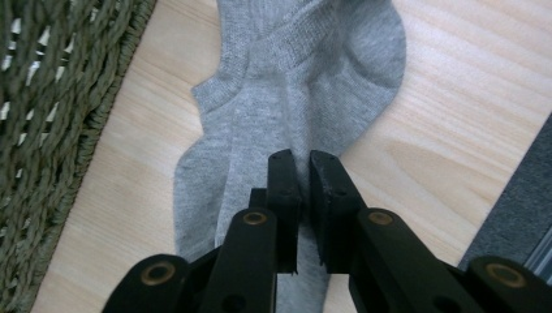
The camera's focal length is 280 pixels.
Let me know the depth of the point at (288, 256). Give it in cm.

Roughly 8 centimetres.

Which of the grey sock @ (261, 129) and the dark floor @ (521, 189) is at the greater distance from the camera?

The dark floor sits farther back.

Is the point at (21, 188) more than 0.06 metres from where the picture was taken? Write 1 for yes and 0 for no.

1

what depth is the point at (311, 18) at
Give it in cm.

It's 9 centimetres away.

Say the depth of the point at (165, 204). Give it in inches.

Roughly 6 inches.

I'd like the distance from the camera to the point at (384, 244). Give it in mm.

It's roughly 61 millimetres from the lens.

